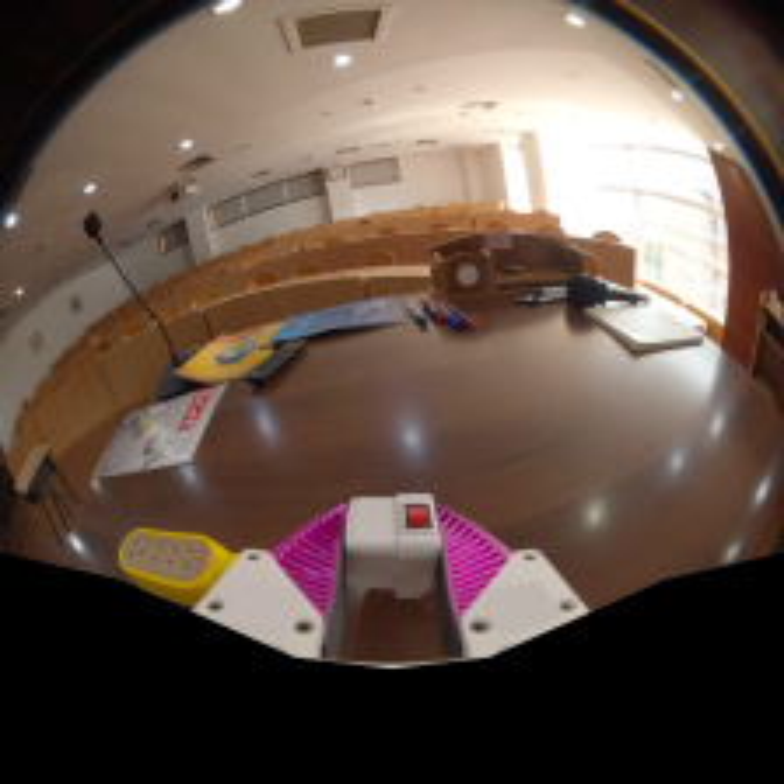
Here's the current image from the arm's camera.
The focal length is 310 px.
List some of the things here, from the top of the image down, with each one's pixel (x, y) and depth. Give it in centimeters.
1. wooden chair: [379, 257]; 265.0 cm
2. wooden desk organizer: [470, 267]; 62.9 cm
3. black handheld microphone: [586, 292]; 53.7 cm
4. wooden chair: [201, 299]; 351.3 cm
5. blue magazine: [376, 309]; 67.5 cm
6. black remote control: [288, 351]; 52.8 cm
7. yellow booklet: [229, 355]; 60.8 cm
8. white magazine: [169, 432]; 39.2 cm

